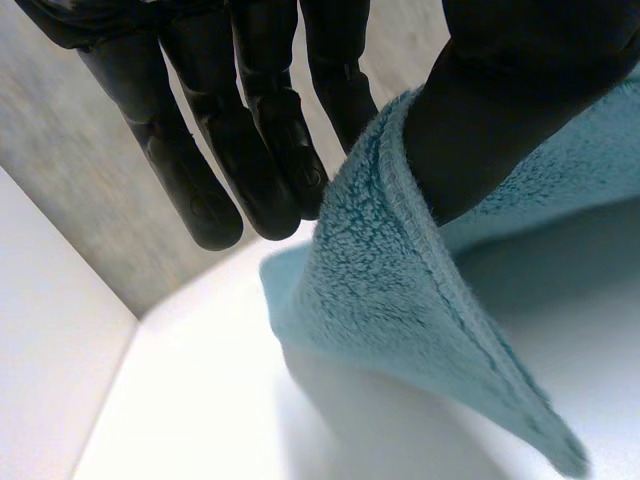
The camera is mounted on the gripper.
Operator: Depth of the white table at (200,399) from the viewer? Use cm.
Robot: 37.2 cm
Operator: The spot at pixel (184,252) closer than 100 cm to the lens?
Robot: yes
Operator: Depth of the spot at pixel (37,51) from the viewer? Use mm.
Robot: 554 mm
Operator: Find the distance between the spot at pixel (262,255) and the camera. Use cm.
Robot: 61.2 cm
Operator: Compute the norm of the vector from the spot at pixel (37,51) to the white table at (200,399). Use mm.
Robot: 543 mm
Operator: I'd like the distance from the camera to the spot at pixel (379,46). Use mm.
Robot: 665 mm
